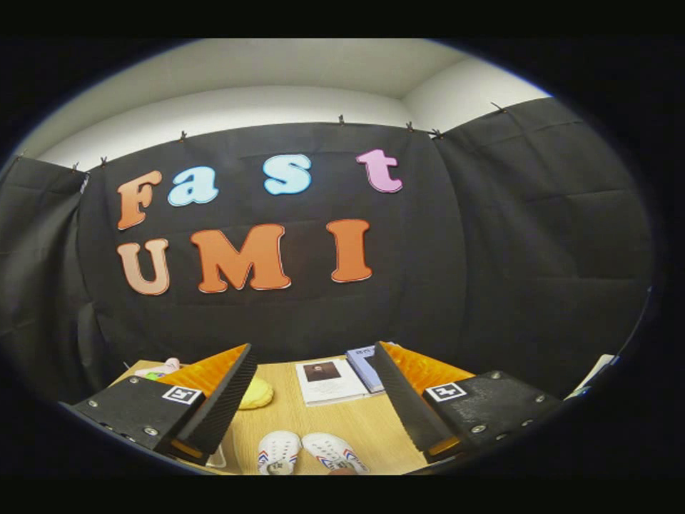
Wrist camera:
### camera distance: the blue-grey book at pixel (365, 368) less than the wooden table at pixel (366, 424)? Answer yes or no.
No

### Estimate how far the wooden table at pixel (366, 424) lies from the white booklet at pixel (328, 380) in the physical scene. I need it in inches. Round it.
Roughly 10 in

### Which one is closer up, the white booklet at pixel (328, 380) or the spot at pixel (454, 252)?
The white booklet at pixel (328, 380)

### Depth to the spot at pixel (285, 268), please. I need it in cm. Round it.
Roughly 86 cm

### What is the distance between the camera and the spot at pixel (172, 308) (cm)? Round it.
Roughly 74 cm

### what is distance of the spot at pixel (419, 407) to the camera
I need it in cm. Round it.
Roughly 7 cm

